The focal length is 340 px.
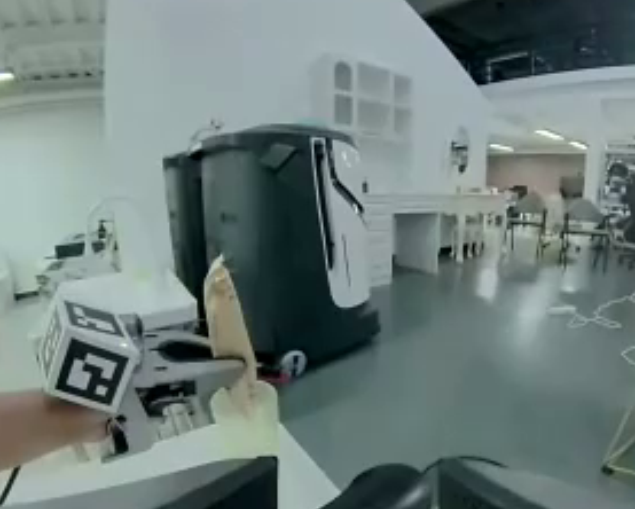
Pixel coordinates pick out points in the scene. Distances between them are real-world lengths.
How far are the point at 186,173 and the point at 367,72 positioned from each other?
201.2cm

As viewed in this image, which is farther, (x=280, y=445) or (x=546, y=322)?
(x=546, y=322)

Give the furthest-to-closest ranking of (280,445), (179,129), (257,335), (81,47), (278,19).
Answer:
(81,47) > (278,19) > (179,129) > (257,335) > (280,445)

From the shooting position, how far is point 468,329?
75.02 inches

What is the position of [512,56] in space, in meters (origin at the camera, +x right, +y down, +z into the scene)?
(3.648, -3.959, 5.693)

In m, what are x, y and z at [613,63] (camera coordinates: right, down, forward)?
(4.795, -3.387, 4.264)

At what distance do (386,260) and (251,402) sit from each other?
2.51m

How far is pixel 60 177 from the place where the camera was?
13.471ft

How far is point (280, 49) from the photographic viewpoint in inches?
101.36

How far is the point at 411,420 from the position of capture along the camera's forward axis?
114.3 cm

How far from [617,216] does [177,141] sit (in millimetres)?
5610

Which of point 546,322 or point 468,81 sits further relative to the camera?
point 468,81

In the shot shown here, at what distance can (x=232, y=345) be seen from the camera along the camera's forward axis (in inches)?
14.39

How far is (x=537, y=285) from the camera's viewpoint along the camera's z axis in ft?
8.90

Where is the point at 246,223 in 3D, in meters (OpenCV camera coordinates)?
(-0.279, -0.123, 1.363)

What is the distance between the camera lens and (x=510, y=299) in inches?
94.21

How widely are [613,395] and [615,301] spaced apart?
5.219ft

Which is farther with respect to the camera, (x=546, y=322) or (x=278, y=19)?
(x=278, y=19)

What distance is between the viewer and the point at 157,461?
0.41 metres

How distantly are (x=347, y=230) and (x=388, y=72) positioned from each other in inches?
86.00

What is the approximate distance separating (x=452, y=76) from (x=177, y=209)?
142.14 inches

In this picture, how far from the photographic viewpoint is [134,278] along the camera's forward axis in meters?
1.44

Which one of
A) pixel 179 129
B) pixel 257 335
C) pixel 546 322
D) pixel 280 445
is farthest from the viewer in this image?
pixel 179 129
